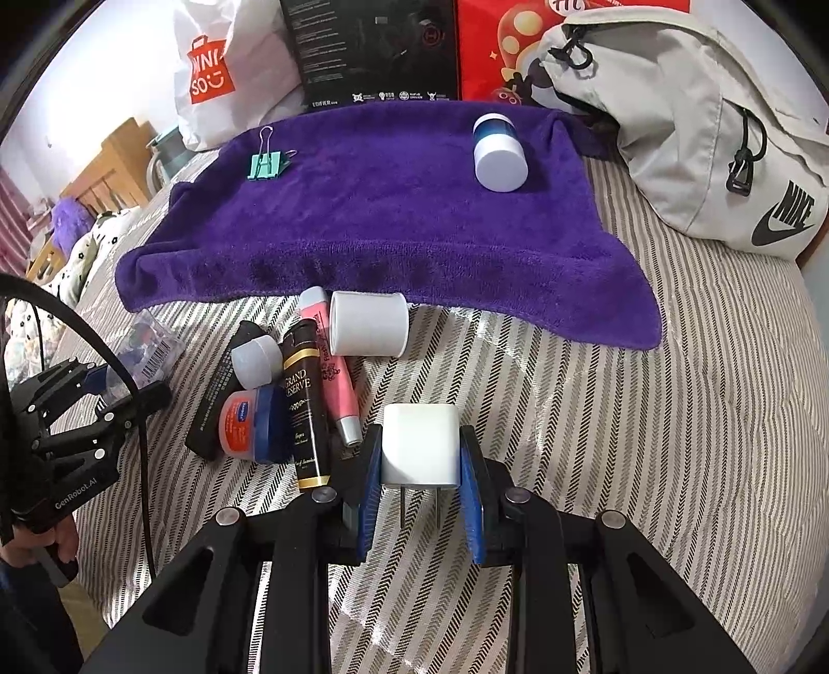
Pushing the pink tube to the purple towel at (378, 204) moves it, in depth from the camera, farther
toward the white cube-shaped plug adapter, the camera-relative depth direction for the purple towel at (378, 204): closer
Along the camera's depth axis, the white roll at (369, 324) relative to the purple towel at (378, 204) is closer.
